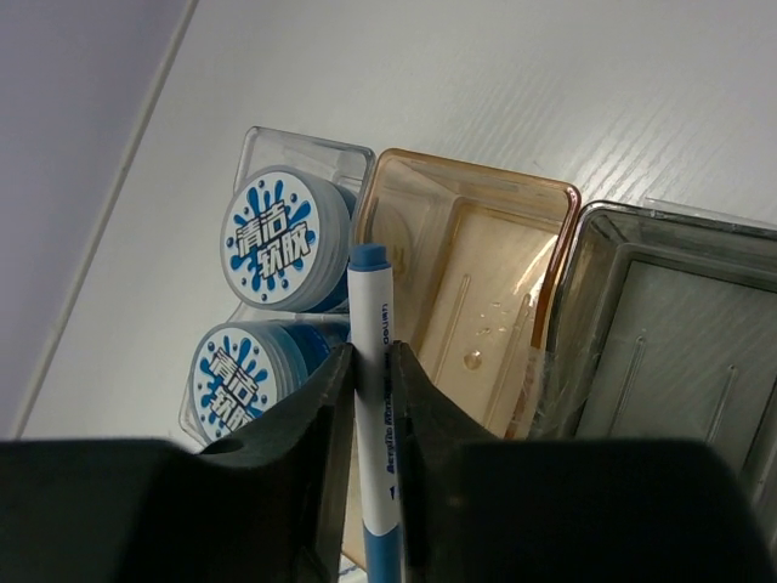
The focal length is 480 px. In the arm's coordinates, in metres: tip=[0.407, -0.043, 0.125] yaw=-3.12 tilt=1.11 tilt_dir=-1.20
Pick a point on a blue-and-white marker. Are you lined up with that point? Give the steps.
Blue-and-white marker: at (374, 304)
Spot straight below the gripper: (374, 357)
Gap right in the picture ≈ 0.006 m
Gap up in the picture ≈ 0.016 m
Picture right, in the arm's axes = (cos(yaw), sin(yaw)) = (cos(-3.12), sin(-3.12)) = (-1.000, -0.022)
Picture up, in the arm's axes = (-sin(yaw), cos(yaw)) = (0.022, -1.000)
Move = gap right × picture right + gap up × picture up = 0.006 × (-1.000, -0.022) + 0.016 × (0.022, -1.000) = (-0.006, -0.016) m
Goal = tip + move = (0.407, -0.043) + (-0.006, -0.016) = (0.401, -0.059) m
Distance to move = √((-0.006)² + (-0.016)²) = 0.017 m
Lined up (within 0.02 m)? 0.017 < 0.02, so yes
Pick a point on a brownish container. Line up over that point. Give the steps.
Brownish container: at (486, 279)
Spot straight below the gripper: (374, 357)
Gap right in the picture ≈ -0.001 m
Gap up in the picture ≈ 0.036 m
Picture right, in the arm's axes = (cos(yaw), sin(yaw)) = (cos(-3.12), sin(-3.12)) = (-1.000, -0.022)
Picture up, in the arm's axes = (-sin(yaw), cos(yaw)) = (0.022, -1.000)
Move = gap right × picture right + gap up × picture up = -0.001 × (-1.000, -0.022) + 0.036 × (0.022, -1.000) = (0.002, -0.036) m
Goal = tip + move = (0.407, -0.043) + (0.002, -0.036) = (0.409, -0.079) m
Distance to move = √(0.002² + (-0.036)²) = 0.036 m
Lined up before the move (within 0.02 m)? 0.036 ≥ 0.02, so no
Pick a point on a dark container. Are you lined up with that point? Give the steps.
Dark container: at (680, 316)
Spot straight below the gripper: (374, 357)
Gap right in the picture ≈ 0.077 m
Gap up in the picture ≈ 0.014 m
Picture right, in the arm's axes = (cos(yaw), sin(yaw)) = (cos(-3.12), sin(-3.12)) = (-1.000, -0.022)
Picture up, in the arm's axes = (-sin(yaw), cos(yaw)) = (0.022, -1.000)
Move = gap right × picture right + gap up × picture up = 0.077 × (-1.000, -0.022) + 0.014 × (0.022, -1.000) = (-0.077, -0.016) m
Goal = tip + move = (0.407, -0.043) + (-0.077, -0.016) = (0.330, -0.059) m
Distance to move = √((-0.077)² + (-0.016)²) = 0.079 m
Lined up (within 0.02 m)? 0.079 ≥ 0.02, so no
